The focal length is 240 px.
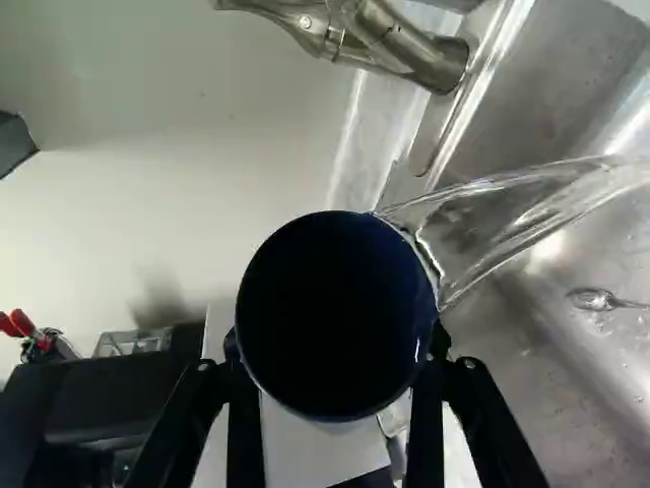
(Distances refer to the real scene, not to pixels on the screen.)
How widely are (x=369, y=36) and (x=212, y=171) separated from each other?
12.40 inches

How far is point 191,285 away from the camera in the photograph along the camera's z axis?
560 mm

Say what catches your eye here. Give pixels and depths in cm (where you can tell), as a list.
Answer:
- dark blue round cup (335, 315)
- brushed-metal faucet (402, 47): 21.4 cm
- white wall (132, 207): 40.7 cm

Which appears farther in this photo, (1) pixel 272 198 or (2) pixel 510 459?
(1) pixel 272 198

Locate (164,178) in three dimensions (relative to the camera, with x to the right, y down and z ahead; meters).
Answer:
(-0.274, -0.121, 0.388)

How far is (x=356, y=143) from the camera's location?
0.40m

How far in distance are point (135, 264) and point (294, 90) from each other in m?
0.45

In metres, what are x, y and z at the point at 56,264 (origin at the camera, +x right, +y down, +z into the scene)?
(-0.523, 0.021, 0.442)

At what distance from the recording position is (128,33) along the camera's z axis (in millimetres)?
268

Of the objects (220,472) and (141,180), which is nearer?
(220,472)

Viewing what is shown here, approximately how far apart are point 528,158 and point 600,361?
0.29 meters

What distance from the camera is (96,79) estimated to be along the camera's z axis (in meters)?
0.29

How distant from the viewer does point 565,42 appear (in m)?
0.23

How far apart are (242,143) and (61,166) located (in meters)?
0.26

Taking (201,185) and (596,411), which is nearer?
(596,411)

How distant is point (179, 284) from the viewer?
54.9cm

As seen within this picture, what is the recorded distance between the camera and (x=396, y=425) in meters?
0.40

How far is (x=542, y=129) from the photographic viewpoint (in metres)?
0.30
